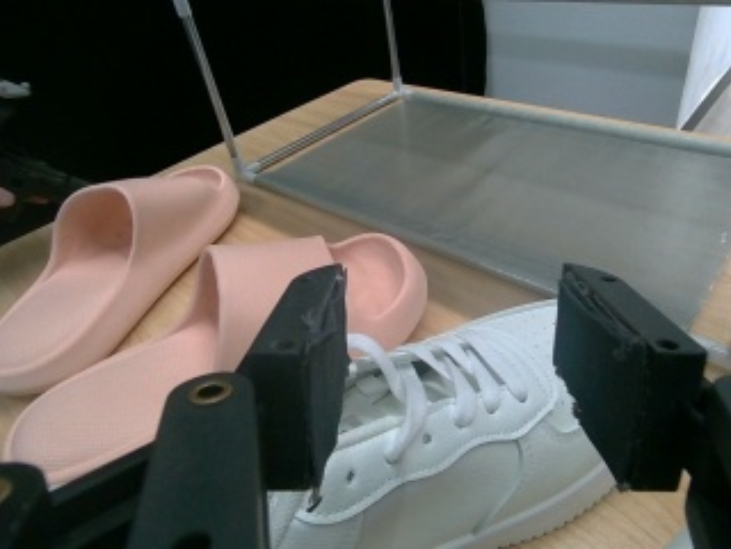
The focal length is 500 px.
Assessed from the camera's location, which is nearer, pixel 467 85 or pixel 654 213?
pixel 654 213

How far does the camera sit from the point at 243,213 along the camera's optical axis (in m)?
0.493

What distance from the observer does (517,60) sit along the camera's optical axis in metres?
1.787

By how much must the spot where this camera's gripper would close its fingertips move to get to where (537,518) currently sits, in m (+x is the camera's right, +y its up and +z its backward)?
(0.053, -0.096, -0.090)

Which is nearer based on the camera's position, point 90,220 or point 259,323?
point 259,323

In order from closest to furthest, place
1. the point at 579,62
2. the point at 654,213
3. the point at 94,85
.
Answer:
the point at 654,213, the point at 94,85, the point at 579,62

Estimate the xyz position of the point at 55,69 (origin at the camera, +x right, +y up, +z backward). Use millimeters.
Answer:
(-608, 404, -1030)

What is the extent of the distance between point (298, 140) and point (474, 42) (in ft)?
4.497

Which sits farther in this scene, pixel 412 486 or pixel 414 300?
pixel 414 300

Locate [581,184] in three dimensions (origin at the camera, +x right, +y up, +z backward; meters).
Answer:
(0.192, 0.080, -0.426)

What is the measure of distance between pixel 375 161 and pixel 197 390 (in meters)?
0.480

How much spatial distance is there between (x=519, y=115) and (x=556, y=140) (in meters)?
0.075

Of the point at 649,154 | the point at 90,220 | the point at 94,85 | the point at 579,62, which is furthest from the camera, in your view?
the point at 579,62

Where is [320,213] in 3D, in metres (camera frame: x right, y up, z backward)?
(-0.040, 0.056, -0.466)

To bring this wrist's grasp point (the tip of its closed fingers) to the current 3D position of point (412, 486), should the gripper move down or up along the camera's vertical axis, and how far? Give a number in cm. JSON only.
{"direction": "down", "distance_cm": 6.4}

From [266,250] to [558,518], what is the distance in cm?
20.7

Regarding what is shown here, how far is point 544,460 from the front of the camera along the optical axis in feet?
0.618

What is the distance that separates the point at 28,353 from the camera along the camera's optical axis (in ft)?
1.132

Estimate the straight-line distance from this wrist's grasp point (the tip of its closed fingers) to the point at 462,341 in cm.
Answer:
11.1

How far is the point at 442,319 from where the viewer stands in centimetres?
33.3

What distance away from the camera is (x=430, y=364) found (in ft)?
0.654

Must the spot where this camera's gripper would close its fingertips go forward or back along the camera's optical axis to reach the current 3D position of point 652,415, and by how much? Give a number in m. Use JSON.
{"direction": "back", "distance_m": 0.042}

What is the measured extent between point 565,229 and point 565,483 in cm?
23.1

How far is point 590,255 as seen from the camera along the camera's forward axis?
0.352 m

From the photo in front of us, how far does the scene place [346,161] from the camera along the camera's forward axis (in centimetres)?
54.1

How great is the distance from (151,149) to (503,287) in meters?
1.083

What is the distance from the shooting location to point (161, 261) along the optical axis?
1.318 ft
